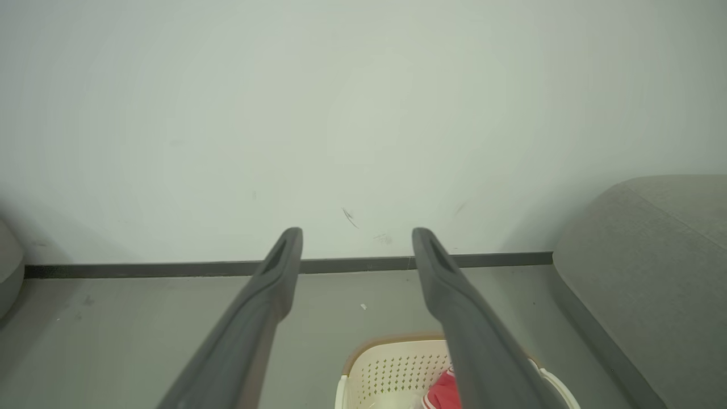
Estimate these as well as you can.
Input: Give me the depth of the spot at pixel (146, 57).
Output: about 42.7 centimeters
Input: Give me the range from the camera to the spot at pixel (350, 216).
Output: about 61.9 centimeters
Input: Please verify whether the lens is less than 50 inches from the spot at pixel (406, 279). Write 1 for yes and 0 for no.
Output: 1
